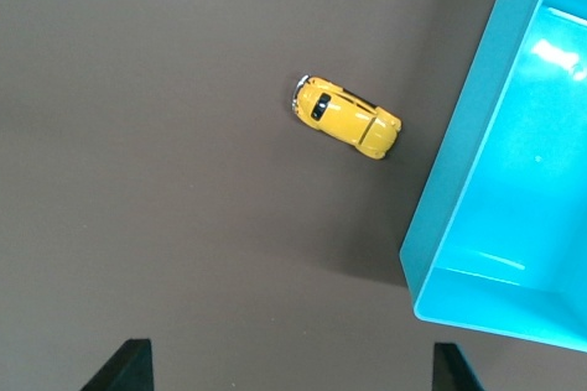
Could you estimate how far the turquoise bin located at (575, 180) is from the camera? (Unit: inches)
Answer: Estimated at 21.0 in.
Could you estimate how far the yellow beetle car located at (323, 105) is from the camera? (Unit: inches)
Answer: Estimated at 17.6 in.
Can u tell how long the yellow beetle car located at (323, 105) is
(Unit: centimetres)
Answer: About 10.9 cm.
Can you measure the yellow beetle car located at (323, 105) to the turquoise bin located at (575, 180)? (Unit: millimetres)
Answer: My estimate is 301 mm.
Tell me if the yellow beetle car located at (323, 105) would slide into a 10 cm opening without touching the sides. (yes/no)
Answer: yes
